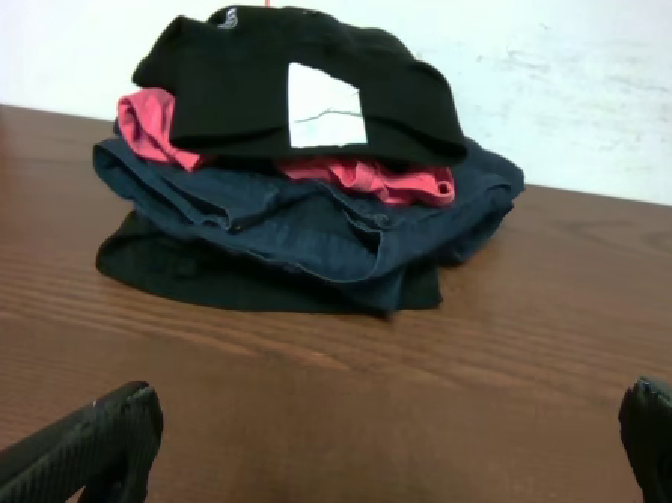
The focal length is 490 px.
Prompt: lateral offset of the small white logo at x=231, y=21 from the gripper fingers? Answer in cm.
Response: Left 12.3cm.

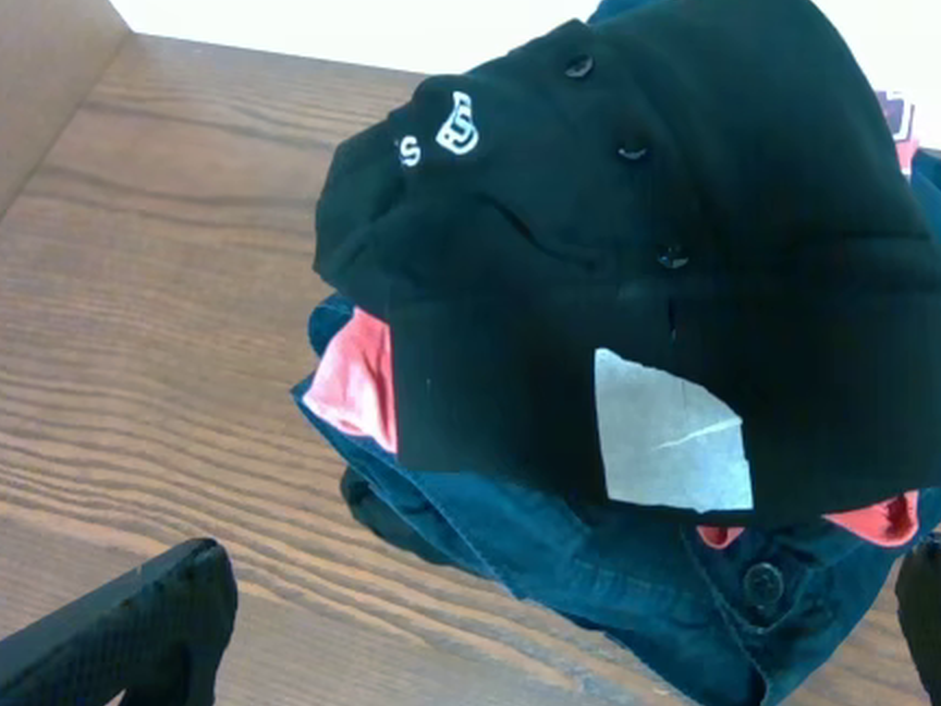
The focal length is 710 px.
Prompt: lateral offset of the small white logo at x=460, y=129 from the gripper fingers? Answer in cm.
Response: Left 3.8cm.

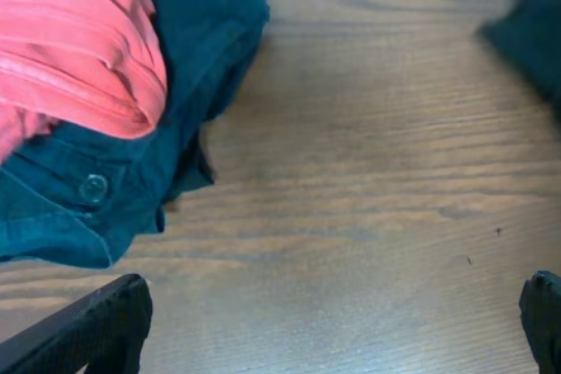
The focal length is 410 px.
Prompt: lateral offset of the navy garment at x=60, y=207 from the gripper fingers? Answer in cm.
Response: Left 16.0cm.

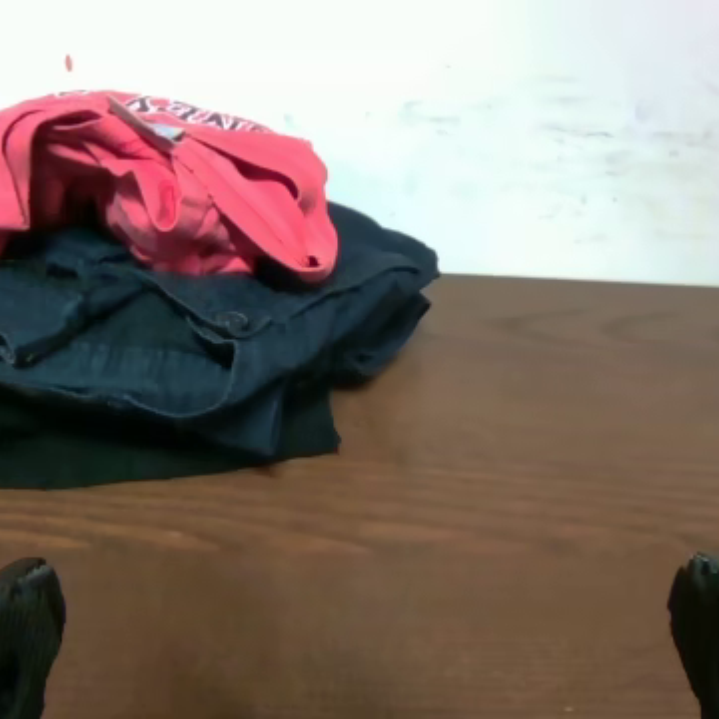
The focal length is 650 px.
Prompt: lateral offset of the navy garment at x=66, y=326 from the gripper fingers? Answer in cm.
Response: Left 14.0cm.

